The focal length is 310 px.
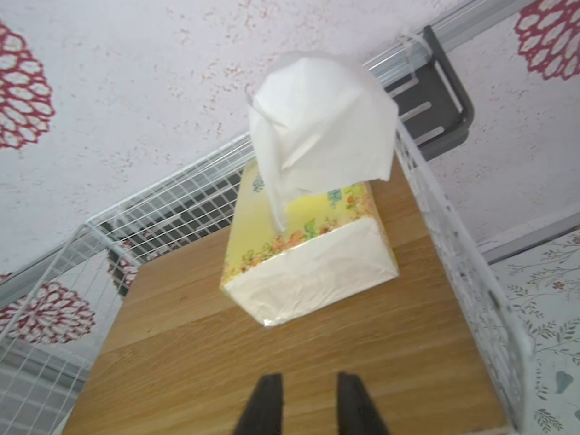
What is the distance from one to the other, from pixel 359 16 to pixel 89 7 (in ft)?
0.96

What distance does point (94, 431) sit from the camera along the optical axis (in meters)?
0.23

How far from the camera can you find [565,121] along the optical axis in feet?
1.49

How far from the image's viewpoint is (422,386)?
0.14 metres

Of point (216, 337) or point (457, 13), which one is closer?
point (216, 337)

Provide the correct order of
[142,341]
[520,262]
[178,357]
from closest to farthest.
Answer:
1. [178,357]
2. [142,341]
3. [520,262]

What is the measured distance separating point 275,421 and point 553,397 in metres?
0.53

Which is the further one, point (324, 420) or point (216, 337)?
point (216, 337)

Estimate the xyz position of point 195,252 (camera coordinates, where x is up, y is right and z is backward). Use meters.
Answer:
(-0.033, -0.094, -0.319)

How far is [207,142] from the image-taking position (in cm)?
43.9

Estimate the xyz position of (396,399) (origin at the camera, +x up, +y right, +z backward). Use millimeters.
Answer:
(-77, 49, -137)

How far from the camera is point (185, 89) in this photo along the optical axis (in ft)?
1.29

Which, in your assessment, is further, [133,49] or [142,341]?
[133,49]

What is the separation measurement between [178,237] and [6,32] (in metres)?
0.28

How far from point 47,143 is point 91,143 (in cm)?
5.4

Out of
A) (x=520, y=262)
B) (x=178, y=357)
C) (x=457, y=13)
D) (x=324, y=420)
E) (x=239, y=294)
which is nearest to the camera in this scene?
(x=324, y=420)

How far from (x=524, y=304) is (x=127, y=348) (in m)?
0.58

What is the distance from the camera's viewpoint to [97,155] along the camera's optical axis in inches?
17.29

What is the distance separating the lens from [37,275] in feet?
1.75

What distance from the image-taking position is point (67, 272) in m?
0.57

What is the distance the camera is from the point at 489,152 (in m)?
0.48

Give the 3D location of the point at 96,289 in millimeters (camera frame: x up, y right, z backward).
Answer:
(-126, -360, -603)

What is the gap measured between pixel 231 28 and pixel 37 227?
1.370 ft
